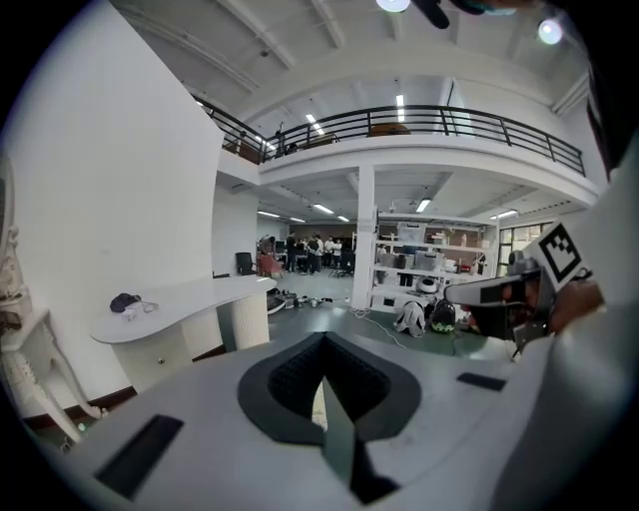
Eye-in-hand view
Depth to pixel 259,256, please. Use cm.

About 437.2 cm.

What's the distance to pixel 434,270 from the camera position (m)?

About 1.958 m.

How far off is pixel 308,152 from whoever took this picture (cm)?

About 237.2 cm.

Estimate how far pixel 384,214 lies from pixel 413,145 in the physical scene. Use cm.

About 114.0 cm.

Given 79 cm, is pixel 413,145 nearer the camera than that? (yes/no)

No.

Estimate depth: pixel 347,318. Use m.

About 2.070 m.

